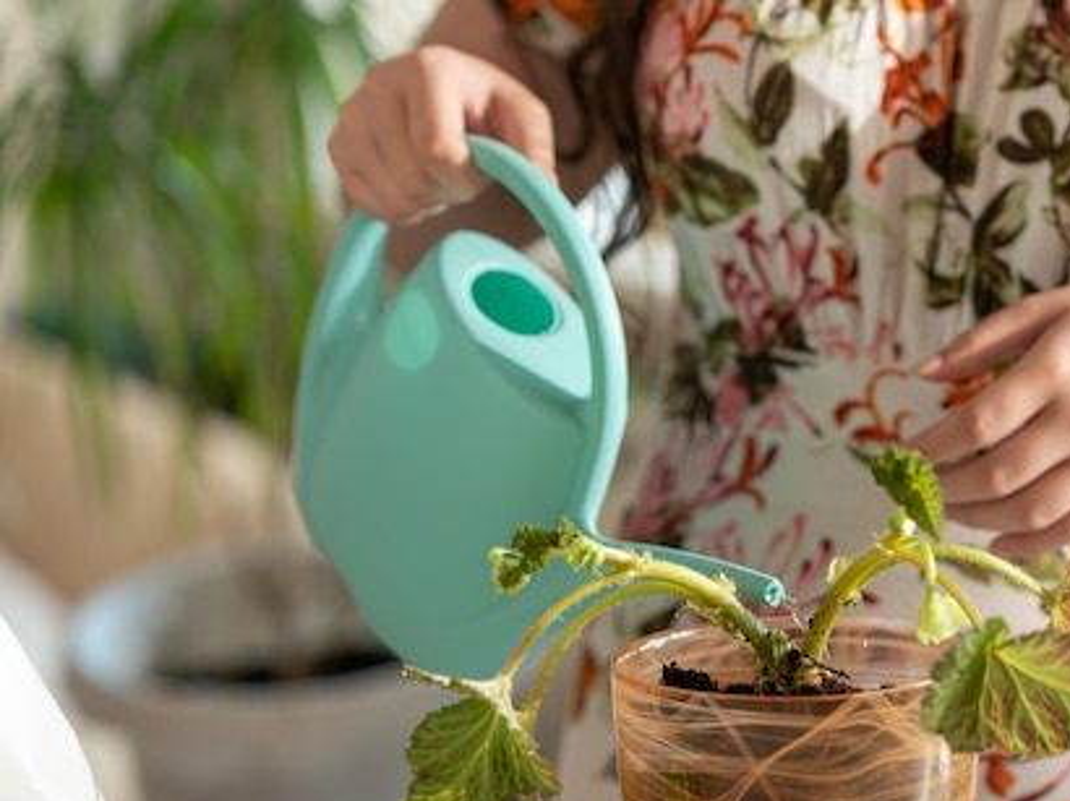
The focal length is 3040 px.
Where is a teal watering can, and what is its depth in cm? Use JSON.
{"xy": [465, 423], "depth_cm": 124.5}
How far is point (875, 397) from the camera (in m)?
1.36
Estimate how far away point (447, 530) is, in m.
1.27
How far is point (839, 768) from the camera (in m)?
1.03
